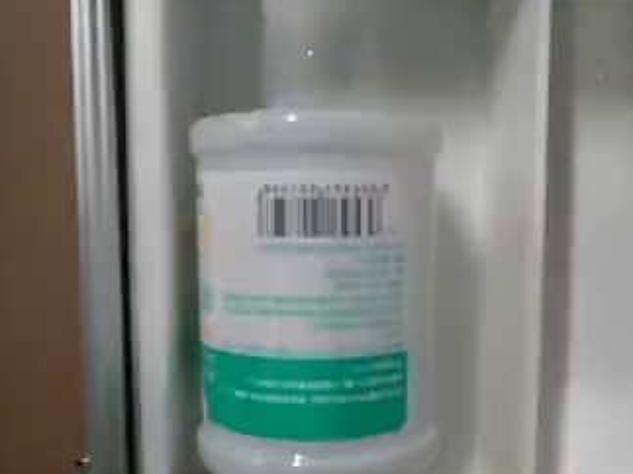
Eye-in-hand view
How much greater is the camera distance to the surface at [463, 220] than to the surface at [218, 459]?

3.6 centimetres.

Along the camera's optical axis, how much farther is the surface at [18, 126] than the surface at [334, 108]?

8.1 centimetres.

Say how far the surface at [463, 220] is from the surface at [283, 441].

6.7 centimetres.

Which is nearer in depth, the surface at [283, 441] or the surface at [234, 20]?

The surface at [283, 441].

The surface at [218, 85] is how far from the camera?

15.4 centimetres.

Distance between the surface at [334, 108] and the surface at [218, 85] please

2.4 centimetres.

